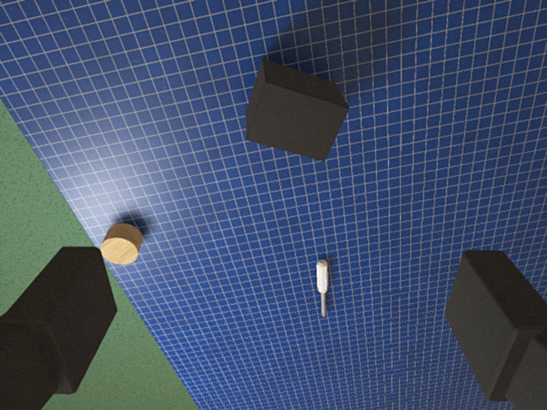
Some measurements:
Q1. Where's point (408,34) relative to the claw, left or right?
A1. Right.

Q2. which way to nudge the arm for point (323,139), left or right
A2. Right.

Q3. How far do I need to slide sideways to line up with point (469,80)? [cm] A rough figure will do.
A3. 21 centimetres to the right.

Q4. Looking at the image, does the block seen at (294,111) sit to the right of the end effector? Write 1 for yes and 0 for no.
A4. 1

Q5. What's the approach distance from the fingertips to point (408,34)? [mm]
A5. 364 millimetres.

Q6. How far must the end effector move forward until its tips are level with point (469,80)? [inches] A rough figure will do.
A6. 15 inches.

